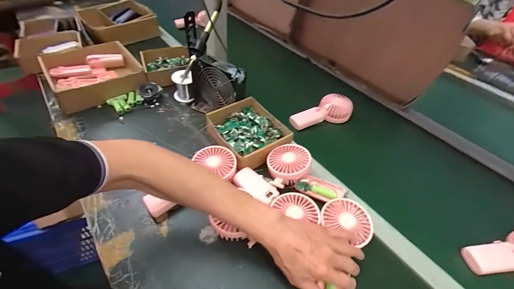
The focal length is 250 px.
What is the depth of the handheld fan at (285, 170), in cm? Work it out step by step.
Endpoints: (248, 192), (306, 148)
Real span: about 15.2 cm
Apparent span = sqrt((306 - 248)^2 + (192 - 148)^2) = 73 px
Distance from the camera = focal length * real span / apparent span = 250 * 15.2 / 73 = 52.1 cm
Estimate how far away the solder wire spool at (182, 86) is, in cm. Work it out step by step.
Endpoints: (180, 69), (184, 103)
Real span: about 9.2 cm
Apparent span = sqrt((184 - 180)^2 + (103 - 69)^2) = 34 px
Distance from the camera = focal length * real span / apparent span = 250 * 9.2 / 34 = 67.6 cm
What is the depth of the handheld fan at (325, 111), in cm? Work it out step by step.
Endpoints: (288, 118), (353, 107)
Real span: about 18.3 cm
Apparent span = sqrt((353 - 288)^2 + (118 - 107)^2) = 66 px
Distance from the camera = focal length * real span / apparent span = 250 * 18.3 / 66 = 69.3 cm
